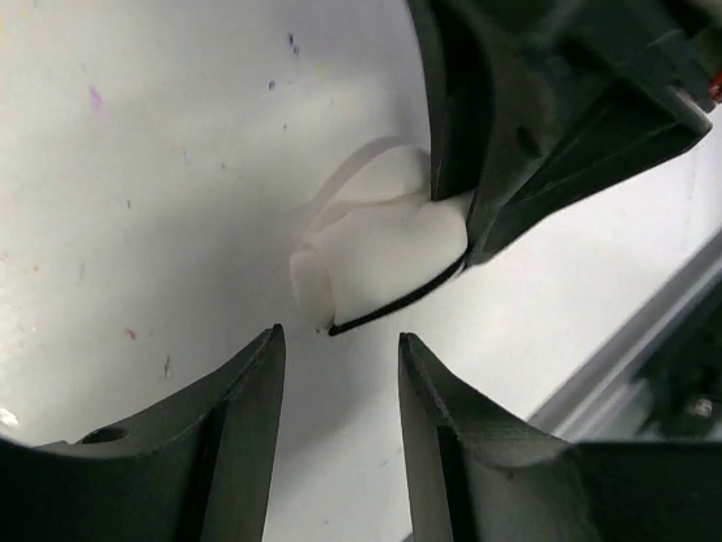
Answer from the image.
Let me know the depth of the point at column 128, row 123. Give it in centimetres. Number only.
14.1
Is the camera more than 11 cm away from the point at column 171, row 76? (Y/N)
Y
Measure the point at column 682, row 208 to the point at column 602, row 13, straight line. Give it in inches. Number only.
10.6
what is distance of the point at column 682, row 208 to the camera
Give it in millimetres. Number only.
295
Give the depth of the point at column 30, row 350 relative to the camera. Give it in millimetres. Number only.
131
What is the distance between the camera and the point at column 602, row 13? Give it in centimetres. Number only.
7.2
